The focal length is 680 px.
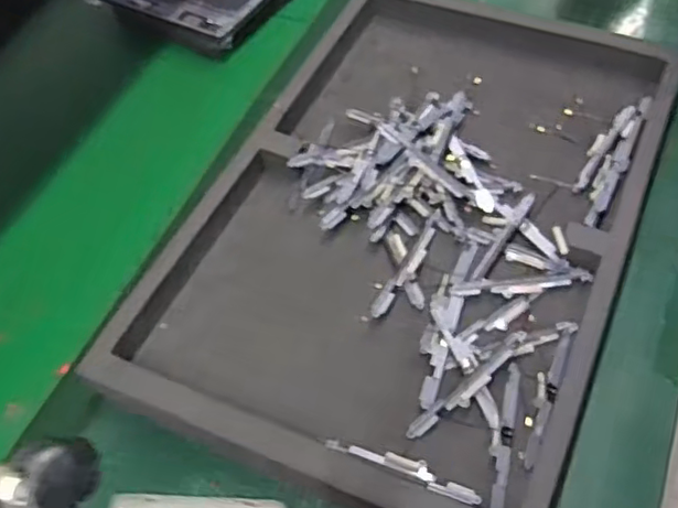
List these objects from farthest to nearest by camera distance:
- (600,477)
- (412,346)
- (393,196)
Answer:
(393,196) → (412,346) → (600,477)

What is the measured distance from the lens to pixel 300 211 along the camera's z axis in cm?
51.8

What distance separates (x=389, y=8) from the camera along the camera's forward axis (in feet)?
2.02

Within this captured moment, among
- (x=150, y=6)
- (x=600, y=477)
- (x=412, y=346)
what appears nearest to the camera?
(x=600, y=477)

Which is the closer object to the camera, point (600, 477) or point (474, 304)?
point (600, 477)

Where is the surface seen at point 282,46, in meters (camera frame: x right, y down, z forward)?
(-0.050, -0.195, 0.652)

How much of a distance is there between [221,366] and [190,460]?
2.39 inches

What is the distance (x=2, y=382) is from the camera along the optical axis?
0.49 m

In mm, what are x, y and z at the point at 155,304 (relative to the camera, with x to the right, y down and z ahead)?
(-123, 35, 477)

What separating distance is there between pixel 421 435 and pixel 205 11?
46.2 centimetres

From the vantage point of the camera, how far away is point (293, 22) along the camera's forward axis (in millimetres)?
671

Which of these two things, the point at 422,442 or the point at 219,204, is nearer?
the point at 422,442

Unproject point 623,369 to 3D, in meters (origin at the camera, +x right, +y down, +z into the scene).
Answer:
(0.187, 0.076, 0.425)

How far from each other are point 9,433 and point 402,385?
0.26m

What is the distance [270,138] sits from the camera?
53.0cm

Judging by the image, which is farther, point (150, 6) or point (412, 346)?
point (150, 6)

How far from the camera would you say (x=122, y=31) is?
732 mm

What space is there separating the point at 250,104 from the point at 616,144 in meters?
0.31

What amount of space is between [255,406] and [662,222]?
31.8 centimetres

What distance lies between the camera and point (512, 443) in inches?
15.39

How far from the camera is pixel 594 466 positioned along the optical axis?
39.5 cm

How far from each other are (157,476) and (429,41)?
0.41 m

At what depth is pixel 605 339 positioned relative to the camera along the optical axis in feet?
1.45
